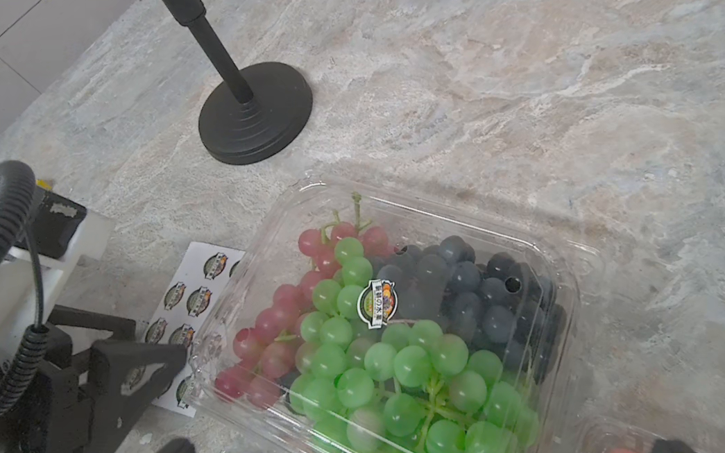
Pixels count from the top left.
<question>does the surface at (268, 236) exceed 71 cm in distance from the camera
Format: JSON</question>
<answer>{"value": false}</answer>
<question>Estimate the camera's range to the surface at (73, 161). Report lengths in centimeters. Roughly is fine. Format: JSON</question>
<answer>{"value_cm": 54}</answer>
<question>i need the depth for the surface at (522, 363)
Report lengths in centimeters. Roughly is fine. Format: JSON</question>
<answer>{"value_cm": 24}</answer>
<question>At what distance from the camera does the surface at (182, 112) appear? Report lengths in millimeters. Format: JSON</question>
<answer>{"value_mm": 521}</answer>
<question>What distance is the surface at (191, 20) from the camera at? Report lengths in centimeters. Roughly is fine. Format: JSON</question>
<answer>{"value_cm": 38}</answer>
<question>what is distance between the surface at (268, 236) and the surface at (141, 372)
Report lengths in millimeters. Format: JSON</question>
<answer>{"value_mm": 126}</answer>
